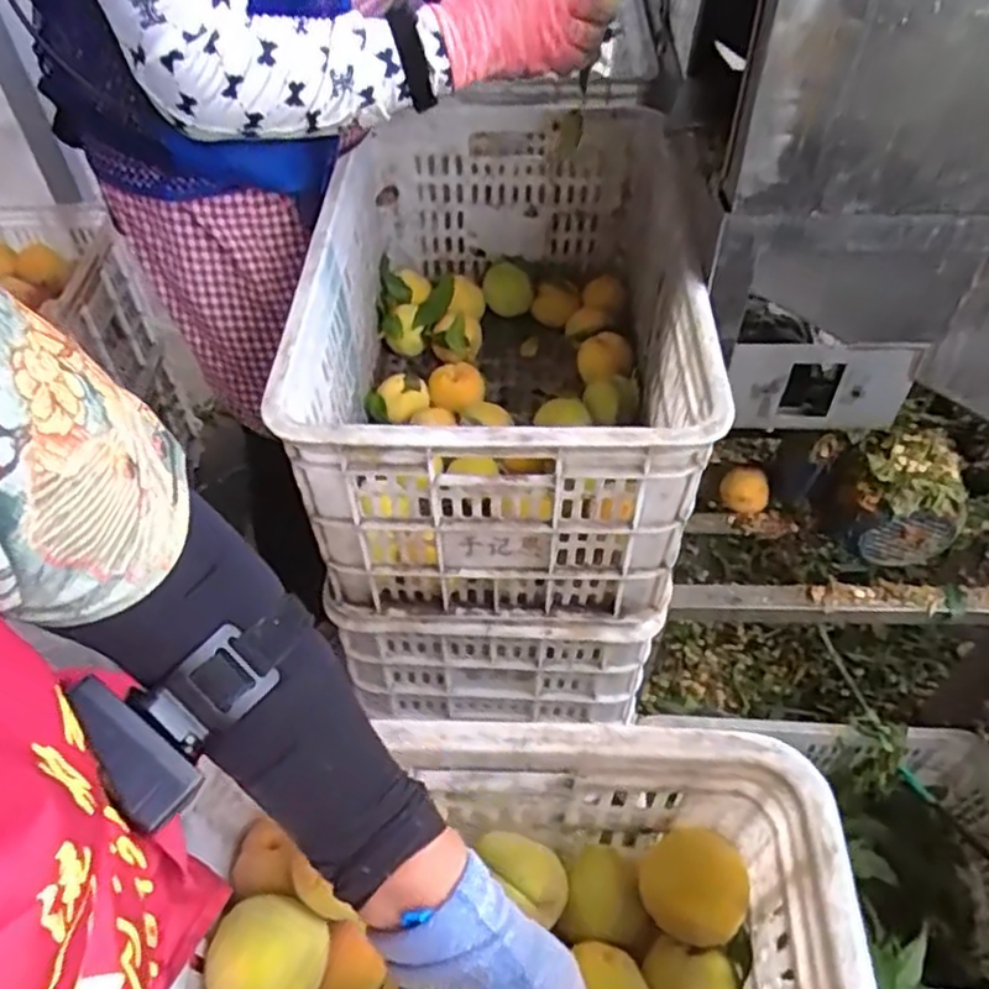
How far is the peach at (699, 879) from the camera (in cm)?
51.6
